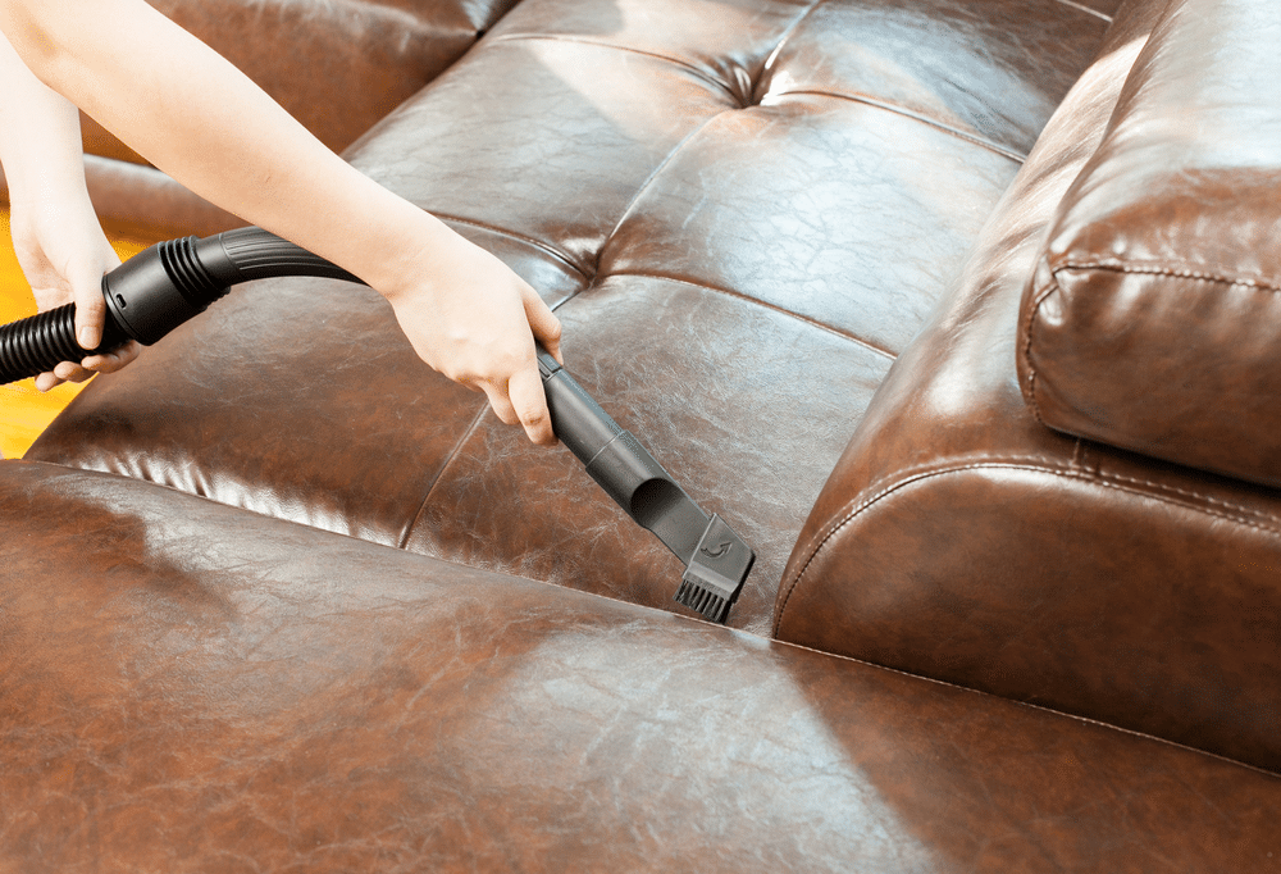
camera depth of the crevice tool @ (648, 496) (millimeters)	814
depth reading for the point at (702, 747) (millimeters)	648
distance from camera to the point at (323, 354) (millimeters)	974
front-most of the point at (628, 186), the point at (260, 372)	point at (260, 372)
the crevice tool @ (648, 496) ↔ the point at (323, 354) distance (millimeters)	288
